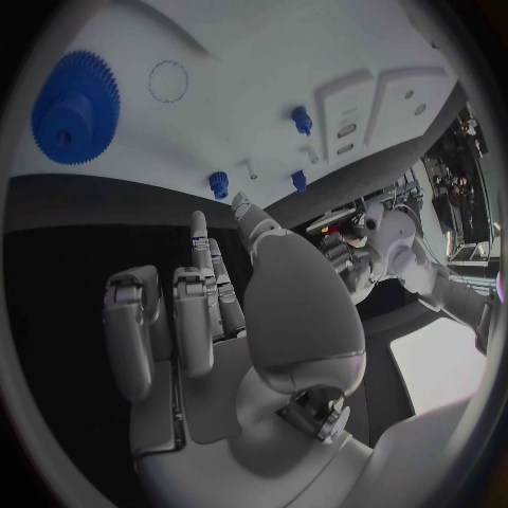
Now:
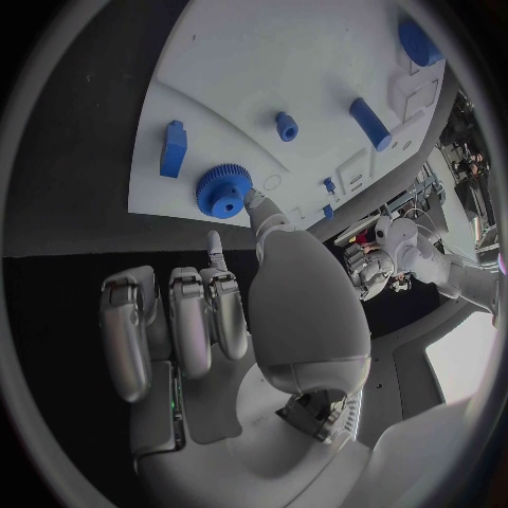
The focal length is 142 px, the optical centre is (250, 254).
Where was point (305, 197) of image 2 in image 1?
[257, 140]
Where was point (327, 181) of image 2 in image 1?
[300, 111]
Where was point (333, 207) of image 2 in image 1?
[308, 177]
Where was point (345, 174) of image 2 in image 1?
[332, 107]
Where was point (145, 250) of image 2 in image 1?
[37, 225]
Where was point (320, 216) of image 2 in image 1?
[289, 187]
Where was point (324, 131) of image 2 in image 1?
out of view
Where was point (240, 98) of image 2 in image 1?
out of view
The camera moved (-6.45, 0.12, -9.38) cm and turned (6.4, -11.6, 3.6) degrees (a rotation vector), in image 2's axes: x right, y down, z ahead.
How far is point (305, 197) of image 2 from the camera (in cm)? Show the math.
Match in image 1: (257, 140)
Lens distortion: too large to triangulate
Depth by eye ≈ 21.8 cm
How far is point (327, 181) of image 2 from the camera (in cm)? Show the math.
Match in image 1: (300, 111)
Lens distortion: too large to triangulate
Depth by eye ≈ 18.6 cm
